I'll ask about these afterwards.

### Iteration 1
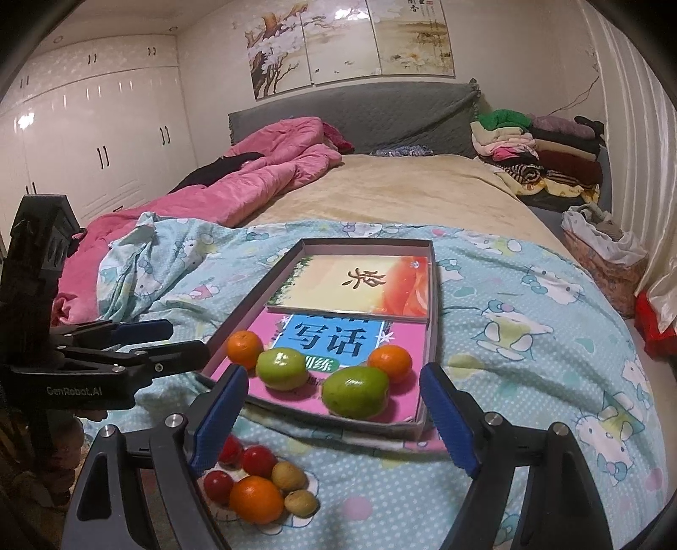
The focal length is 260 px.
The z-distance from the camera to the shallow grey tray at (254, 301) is 33.4 cm.

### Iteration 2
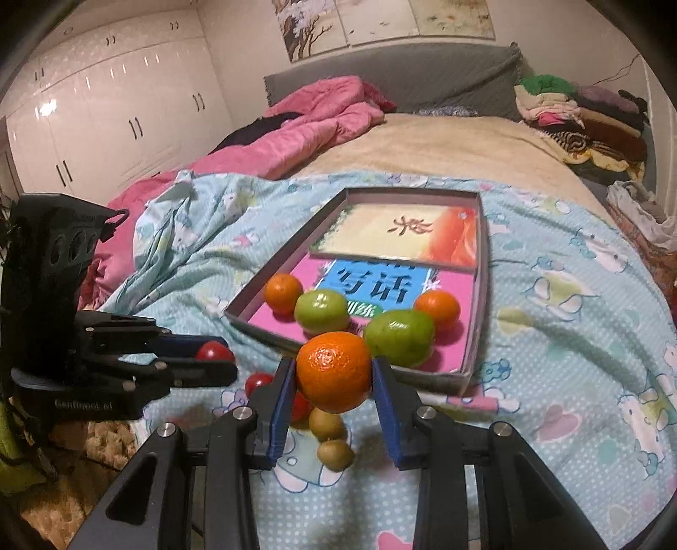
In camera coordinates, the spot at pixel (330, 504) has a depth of 13.3 cm.
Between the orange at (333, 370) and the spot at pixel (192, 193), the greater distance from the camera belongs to the spot at pixel (192, 193).
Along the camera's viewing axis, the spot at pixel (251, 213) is 49.5 cm out.
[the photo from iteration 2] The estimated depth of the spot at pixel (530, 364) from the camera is 16.2 cm.
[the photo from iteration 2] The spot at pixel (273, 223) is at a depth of 41.8 cm.

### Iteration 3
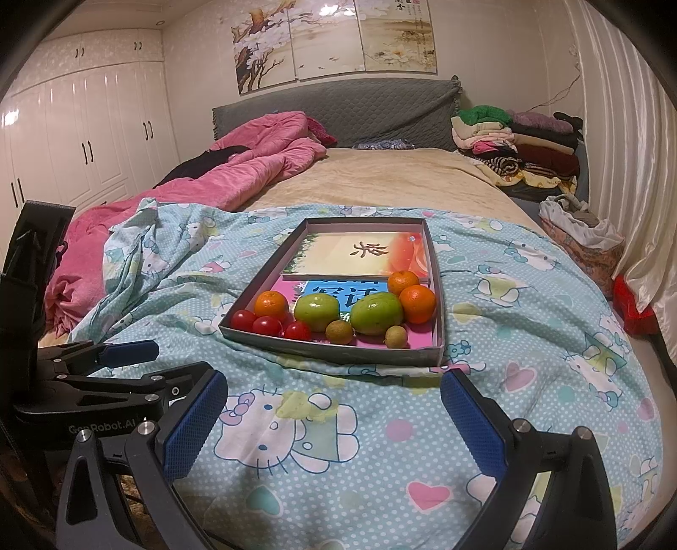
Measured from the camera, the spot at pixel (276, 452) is 17.9 cm away.
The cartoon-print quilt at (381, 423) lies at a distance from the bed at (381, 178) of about 83.2 cm.
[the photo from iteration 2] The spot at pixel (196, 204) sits 46.6 cm from the camera.
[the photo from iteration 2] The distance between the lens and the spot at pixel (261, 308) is 27.7 cm.
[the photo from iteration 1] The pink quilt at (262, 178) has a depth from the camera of 80.5 cm.
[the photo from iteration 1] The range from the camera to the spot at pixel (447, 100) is 136.6 cm.
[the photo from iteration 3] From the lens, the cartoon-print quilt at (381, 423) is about 19.4 cm away.
